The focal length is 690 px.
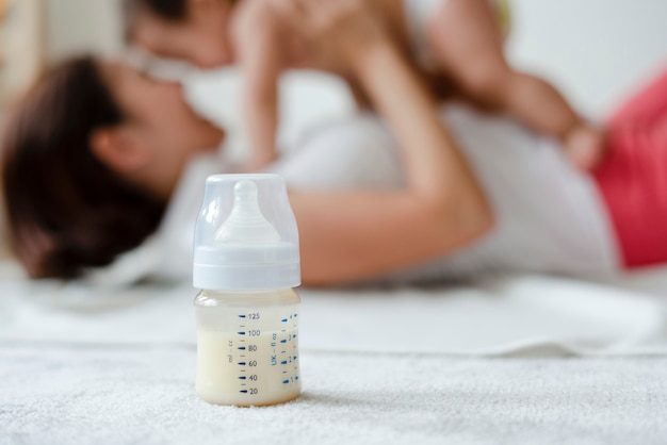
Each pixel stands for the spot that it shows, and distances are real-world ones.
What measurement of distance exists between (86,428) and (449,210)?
0.70 m

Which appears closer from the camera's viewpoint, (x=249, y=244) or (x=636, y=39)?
(x=249, y=244)

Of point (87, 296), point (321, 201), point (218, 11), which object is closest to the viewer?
point (321, 201)

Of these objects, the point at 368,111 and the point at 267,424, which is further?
the point at 368,111

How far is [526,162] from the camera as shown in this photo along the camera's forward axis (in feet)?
4.11

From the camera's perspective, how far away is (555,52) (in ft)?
8.53

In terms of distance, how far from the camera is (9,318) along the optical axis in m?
1.01

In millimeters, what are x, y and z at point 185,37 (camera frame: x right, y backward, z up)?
(-325, -1524, 407)

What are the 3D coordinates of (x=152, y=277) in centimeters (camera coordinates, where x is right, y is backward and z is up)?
(-37, -143, -11)

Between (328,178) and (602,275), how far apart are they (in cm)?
54

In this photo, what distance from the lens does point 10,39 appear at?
245 centimetres

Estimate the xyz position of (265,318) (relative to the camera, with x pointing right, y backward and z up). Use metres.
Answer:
(-0.05, -0.51, -0.07)

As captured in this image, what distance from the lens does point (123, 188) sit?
1.41m

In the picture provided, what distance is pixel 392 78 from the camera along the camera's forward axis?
46.8 inches

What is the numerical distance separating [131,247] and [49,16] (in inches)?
63.3

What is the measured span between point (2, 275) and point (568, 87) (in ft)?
6.68

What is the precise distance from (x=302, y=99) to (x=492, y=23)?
1459mm

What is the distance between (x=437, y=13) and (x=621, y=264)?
0.58 m

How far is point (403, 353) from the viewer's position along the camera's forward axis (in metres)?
0.72

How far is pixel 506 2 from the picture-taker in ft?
5.21

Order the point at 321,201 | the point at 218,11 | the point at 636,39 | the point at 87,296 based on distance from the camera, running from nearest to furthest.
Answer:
the point at 321,201
the point at 87,296
the point at 218,11
the point at 636,39

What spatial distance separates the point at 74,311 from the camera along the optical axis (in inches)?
41.9
